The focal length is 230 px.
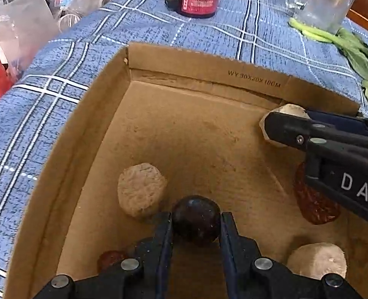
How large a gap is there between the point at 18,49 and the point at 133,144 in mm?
498

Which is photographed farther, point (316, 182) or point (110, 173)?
point (110, 173)

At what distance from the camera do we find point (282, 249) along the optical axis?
126mm

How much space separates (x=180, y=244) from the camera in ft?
0.407

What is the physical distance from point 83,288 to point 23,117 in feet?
0.483

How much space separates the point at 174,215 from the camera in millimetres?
114

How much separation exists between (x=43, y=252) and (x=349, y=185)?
0.462 feet

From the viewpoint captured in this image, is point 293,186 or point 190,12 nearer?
point 293,186

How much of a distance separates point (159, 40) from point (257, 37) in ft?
0.402

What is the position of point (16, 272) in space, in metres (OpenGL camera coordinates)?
(-0.082, -0.058, -0.079)

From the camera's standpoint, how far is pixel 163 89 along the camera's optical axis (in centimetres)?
18.6

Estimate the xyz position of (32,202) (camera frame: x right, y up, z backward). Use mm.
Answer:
(-75, -25, -96)

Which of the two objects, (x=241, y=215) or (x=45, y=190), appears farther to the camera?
(x=241, y=215)

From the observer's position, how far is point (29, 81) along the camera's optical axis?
0.169m

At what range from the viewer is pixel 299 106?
17.1cm

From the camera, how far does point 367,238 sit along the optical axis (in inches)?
4.57

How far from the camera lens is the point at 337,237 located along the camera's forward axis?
0.433ft
